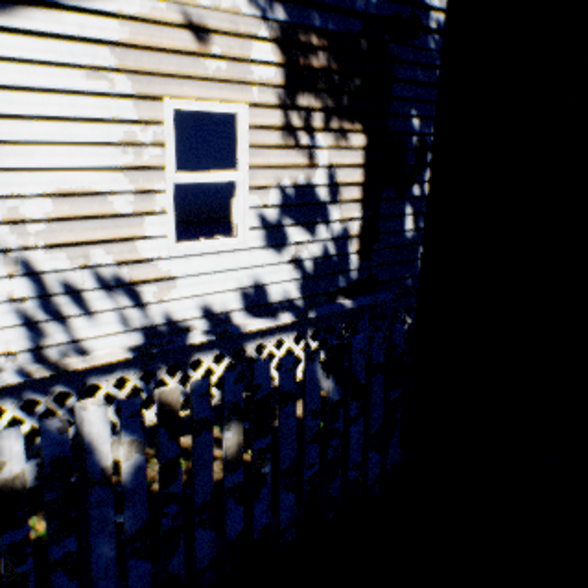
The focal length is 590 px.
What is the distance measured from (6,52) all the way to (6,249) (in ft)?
5.51

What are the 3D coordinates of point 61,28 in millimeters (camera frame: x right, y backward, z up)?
(-2065, -5088, 2358)

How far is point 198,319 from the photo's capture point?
6.59 meters

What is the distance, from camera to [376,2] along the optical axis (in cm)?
741

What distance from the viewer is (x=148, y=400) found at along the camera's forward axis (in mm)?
7377

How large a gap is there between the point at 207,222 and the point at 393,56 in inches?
412

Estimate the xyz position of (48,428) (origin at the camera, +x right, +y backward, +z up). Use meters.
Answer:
(-1.35, -3.29, -0.73)

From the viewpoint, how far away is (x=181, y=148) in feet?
55.6

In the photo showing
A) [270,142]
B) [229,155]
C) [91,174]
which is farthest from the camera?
[229,155]

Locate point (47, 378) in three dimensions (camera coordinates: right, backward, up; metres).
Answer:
(-2.39, -5.74, -0.81)

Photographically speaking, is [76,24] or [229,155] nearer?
[76,24]

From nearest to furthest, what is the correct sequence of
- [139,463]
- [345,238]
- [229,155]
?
[139,463]
[345,238]
[229,155]

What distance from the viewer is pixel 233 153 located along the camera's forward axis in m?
18.1

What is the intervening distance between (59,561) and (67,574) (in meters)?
0.11

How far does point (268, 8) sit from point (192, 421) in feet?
15.5

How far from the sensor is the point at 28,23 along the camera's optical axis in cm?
491

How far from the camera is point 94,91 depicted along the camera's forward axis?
538cm

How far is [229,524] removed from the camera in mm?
4273

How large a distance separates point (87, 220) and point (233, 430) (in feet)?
8.80

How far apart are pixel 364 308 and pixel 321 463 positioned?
2802 mm

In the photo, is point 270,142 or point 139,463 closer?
point 139,463

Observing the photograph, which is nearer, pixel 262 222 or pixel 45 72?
pixel 45 72

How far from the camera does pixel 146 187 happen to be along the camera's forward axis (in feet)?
19.3
